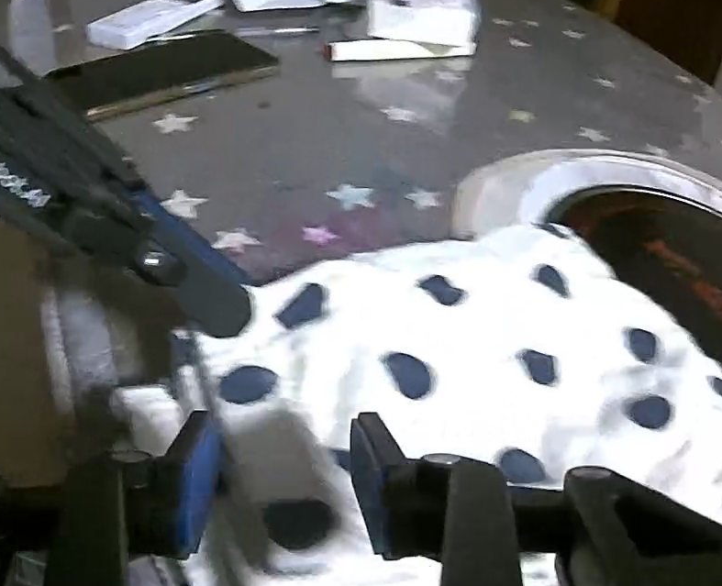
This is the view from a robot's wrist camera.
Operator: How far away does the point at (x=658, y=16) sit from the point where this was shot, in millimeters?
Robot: roughly 2479 millimeters
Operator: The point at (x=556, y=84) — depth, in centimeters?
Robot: roughly 58.5 centimeters
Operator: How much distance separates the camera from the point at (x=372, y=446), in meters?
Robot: roughly 0.119 meters
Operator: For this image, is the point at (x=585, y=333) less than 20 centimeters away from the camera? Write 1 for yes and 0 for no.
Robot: 0
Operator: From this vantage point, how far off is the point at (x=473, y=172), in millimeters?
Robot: roughly 431 millimeters
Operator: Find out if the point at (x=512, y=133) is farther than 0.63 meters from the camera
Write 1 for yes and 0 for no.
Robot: 0
